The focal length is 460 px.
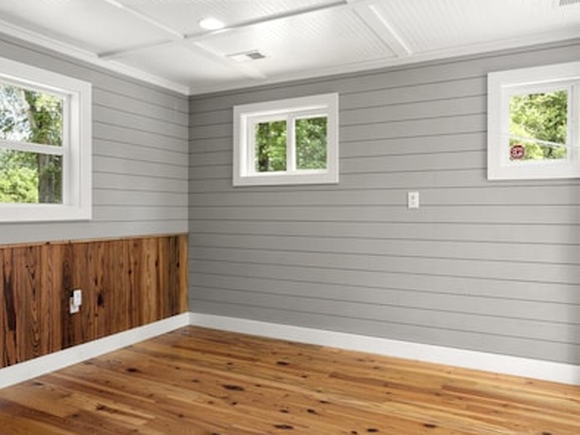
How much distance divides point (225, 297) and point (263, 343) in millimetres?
690

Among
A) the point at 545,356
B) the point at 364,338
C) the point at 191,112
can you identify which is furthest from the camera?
the point at 191,112

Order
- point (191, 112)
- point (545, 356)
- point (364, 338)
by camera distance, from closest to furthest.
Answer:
point (545, 356), point (364, 338), point (191, 112)

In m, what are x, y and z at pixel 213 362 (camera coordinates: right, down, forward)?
(-0.62, 1.17, 3.76)

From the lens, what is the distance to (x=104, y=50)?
3725 mm

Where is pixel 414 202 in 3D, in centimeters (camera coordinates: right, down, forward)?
(103, -13, 388)

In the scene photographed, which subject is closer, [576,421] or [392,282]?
[576,421]

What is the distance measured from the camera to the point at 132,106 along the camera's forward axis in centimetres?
423

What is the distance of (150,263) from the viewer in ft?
14.6

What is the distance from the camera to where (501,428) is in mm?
2693

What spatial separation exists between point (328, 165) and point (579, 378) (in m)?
2.49

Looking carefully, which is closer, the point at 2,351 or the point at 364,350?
the point at 2,351

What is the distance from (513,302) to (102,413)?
298 centimetres

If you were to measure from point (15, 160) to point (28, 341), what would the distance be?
1.34 metres

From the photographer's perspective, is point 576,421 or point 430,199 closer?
point 576,421

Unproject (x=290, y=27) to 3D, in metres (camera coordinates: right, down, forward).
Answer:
(0.00, -1.34, 3.23)

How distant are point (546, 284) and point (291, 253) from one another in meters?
2.10

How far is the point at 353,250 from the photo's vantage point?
4.13 m

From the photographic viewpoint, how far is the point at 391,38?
3.44 m

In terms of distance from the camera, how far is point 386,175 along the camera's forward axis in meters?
3.98

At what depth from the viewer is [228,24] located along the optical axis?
126 inches

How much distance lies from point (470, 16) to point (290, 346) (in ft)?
9.86

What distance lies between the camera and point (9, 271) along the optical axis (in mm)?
3213
